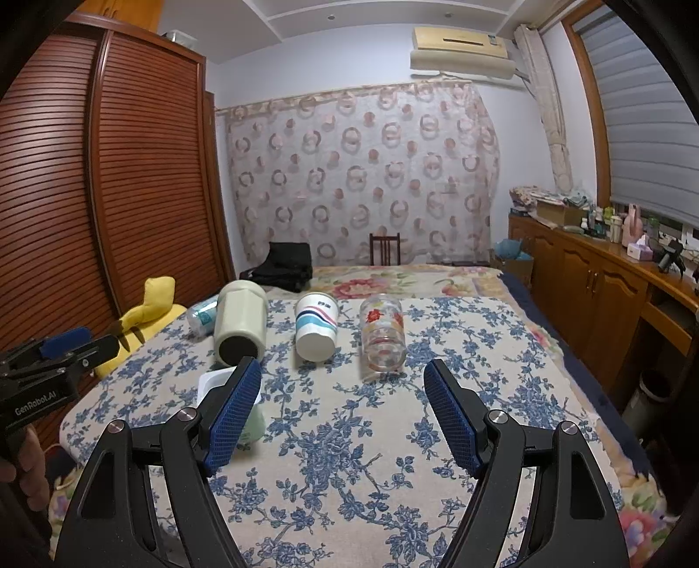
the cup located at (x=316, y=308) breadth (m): 0.054
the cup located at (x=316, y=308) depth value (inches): 14.4
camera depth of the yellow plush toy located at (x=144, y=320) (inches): 25.2
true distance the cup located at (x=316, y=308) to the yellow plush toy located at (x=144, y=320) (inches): 24.4
